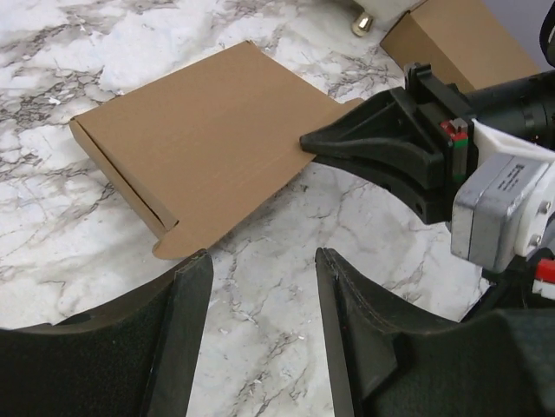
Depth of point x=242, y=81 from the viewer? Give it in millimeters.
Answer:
323
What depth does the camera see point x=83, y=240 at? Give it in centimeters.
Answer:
27.1
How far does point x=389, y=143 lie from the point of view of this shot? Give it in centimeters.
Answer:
21.6
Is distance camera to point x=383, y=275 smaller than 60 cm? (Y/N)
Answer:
Y.
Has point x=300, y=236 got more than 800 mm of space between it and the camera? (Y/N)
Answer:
N.
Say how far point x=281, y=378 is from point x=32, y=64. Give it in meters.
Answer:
0.353
